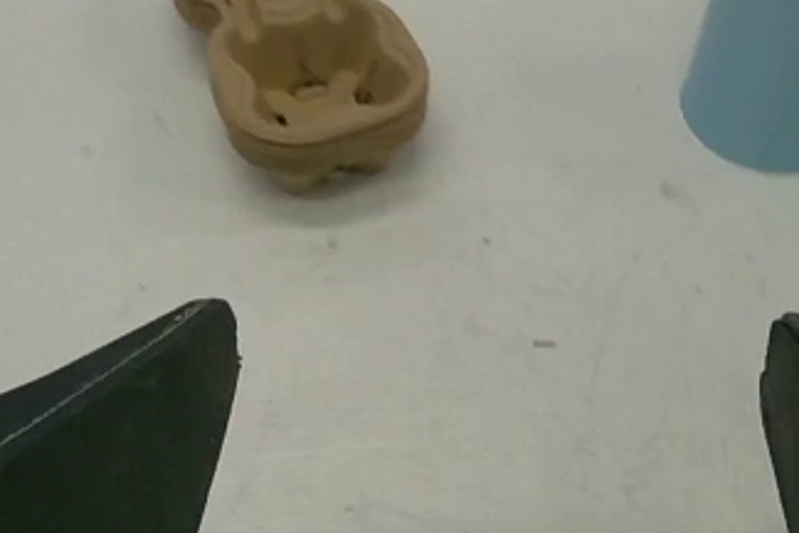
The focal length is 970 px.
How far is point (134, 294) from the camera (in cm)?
47.5
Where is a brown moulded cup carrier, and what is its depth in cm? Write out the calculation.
Location: (292, 40)
Edges: (208, 67), (370, 0)
Apparent size = √((370 - 208)² + (67 - 0)²) = 175 px
True size ≈ 9.3 cm
Distance = focal length × true size / apparent size = 970 × 9.3 / 175 = 51.5 cm
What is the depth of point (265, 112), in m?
0.500
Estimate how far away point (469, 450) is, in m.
0.441
